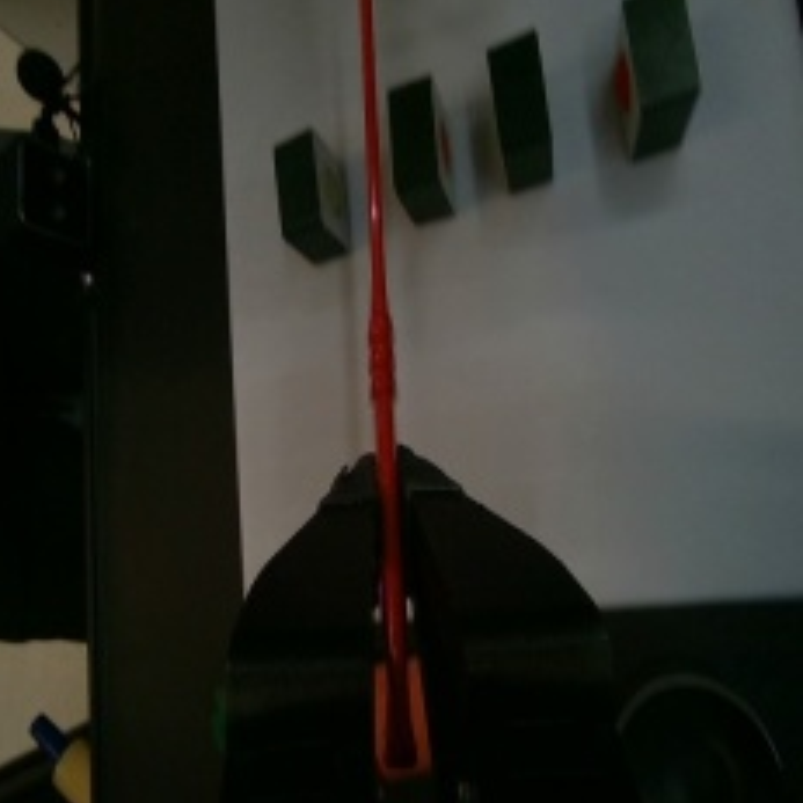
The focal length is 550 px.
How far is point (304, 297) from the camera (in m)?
0.292
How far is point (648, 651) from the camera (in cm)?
22.1
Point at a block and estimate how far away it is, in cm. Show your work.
Location: (516, 71)
Endpoints: (499, 115), (547, 108)
Span in the image = sqrt((547 - 499)^2 + (115 - 108)^2) = 49 px
Actual span: about 1.9 cm
Depth = focal length * actual span / span in the image = 550 * 1.9 / 49 = 21.3 cm
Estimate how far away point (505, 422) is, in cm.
25.0
